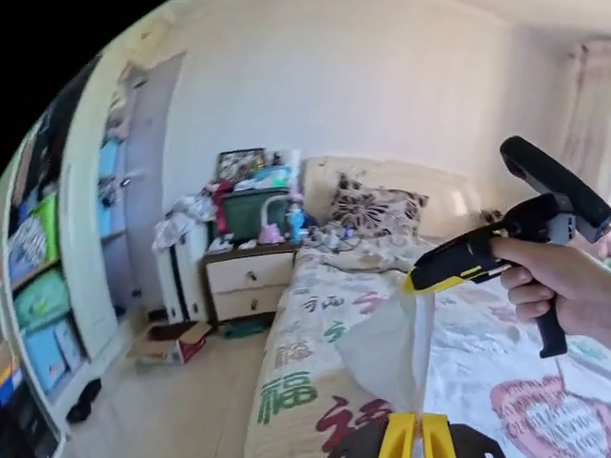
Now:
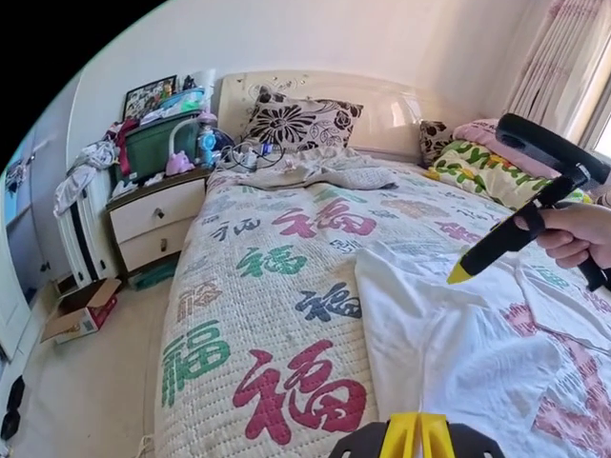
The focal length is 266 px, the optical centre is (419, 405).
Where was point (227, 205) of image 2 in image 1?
[315, 281]
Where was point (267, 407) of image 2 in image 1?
[340, 434]
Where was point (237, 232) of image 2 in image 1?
[325, 307]
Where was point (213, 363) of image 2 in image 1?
[304, 400]
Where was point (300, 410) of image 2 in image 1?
hidden
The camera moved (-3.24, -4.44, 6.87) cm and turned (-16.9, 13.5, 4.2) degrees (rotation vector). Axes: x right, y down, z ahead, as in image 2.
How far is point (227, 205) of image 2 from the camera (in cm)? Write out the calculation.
Same point in image 1: (315, 281)
Lens distortion: too large to triangulate
Depth ≈ 48.4 cm
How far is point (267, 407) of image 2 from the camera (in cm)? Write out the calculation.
Same point in image 1: (340, 434)
Lens distortion: too large to triangulate
Depth ≈ 20.5 cm
